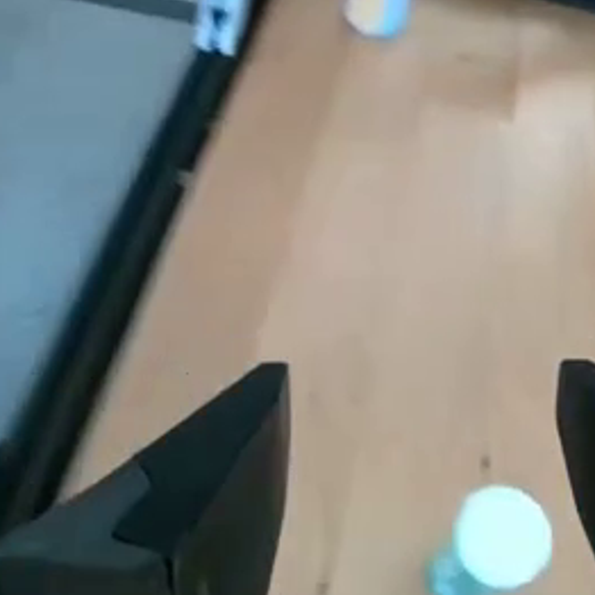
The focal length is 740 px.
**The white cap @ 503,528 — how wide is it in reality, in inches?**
1.0 inches

